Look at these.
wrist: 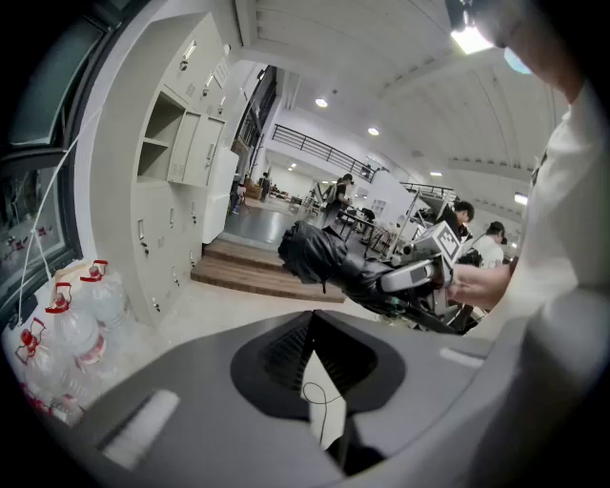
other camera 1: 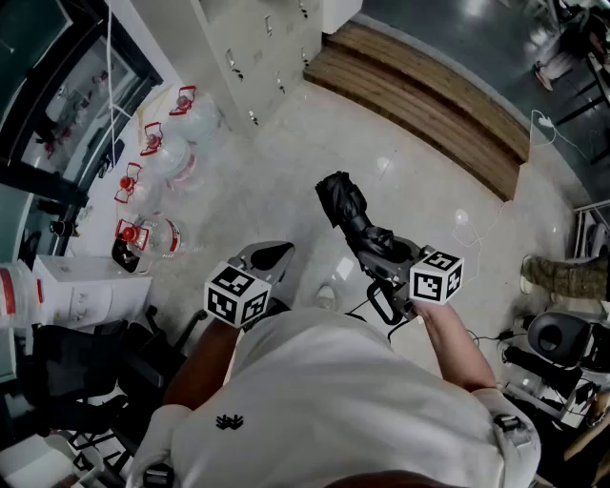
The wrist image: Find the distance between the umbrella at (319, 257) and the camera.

7.9 inches

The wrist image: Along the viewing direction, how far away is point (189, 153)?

23.8 inches

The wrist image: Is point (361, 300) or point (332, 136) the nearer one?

Point (361, 300)

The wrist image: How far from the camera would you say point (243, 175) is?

109.5 inches

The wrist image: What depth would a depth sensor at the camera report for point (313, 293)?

66.2 inches

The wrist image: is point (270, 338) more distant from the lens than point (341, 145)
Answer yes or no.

No

